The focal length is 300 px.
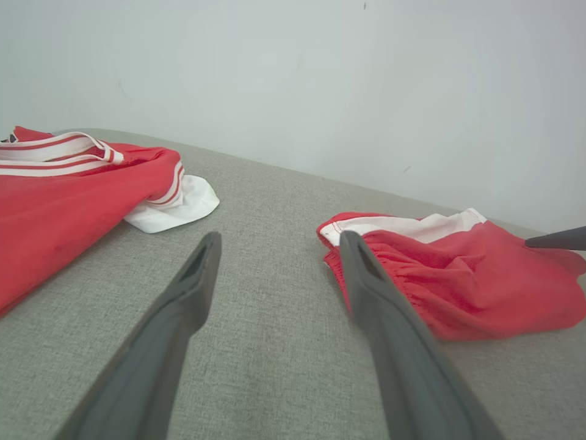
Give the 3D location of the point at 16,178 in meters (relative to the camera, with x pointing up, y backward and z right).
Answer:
(0.037, -0.244, -0.243)

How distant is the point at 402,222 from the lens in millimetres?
287

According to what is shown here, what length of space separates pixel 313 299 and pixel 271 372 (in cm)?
6.8

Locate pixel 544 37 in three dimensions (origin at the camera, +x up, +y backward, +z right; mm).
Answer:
(305, -506, 421)

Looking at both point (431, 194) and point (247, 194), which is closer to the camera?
point (247, 194)

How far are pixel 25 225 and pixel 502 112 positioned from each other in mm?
713

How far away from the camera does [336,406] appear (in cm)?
17.6

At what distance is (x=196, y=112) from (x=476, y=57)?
510 mm

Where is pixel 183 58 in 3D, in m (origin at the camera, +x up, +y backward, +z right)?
(0.292, -0.535, -0.197)

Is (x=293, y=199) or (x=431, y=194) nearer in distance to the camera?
(x=293, y=199)

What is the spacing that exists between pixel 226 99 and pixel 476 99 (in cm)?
45.9

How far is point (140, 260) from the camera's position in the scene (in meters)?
0.226

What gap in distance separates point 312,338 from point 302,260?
0.077m

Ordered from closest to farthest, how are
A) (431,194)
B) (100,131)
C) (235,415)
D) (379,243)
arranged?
(235,415) → (379,243) → (100,131) → (431,194)

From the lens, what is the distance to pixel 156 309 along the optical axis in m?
0.069

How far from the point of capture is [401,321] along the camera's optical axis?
7.1 centimetres

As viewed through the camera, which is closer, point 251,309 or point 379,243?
point 251,309

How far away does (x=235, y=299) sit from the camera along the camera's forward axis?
0.712 feet

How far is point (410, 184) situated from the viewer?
0.644m

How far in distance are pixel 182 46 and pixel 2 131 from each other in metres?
0.465

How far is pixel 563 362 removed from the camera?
0.803ft

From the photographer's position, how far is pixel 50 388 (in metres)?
0.149

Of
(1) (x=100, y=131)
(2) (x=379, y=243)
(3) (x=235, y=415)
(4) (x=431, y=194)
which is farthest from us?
(4) (x=431, y=194)
